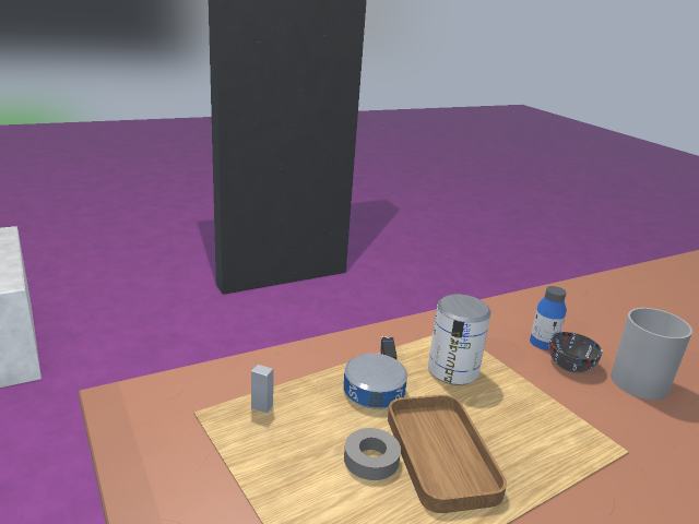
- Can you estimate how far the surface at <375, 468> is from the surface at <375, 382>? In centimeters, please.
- 13.5cm
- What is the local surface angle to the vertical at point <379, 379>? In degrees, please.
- 90 degrees
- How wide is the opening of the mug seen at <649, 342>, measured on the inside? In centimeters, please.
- 7.7cm
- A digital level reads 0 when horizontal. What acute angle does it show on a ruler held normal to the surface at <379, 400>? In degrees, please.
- 0 degrees
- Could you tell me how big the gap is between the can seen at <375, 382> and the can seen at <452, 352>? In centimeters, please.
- 5.1cm
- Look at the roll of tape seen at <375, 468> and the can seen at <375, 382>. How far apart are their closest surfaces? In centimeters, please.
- 5.6cm
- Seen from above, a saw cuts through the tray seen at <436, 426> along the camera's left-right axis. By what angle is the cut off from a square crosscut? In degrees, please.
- 14 degrees
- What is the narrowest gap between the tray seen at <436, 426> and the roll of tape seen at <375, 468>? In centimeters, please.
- 0.5cm
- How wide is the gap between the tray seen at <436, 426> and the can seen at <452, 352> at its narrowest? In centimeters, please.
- 4.9cm
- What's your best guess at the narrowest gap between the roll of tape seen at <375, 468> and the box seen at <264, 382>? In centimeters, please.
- 11.7cm
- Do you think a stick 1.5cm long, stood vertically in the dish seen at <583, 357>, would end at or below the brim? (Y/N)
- Y
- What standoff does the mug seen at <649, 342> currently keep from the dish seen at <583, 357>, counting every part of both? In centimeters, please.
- 1.9cm
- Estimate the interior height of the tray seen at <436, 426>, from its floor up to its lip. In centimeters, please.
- 1.7cm
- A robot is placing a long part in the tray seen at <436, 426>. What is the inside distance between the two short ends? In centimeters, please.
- 16.3cm
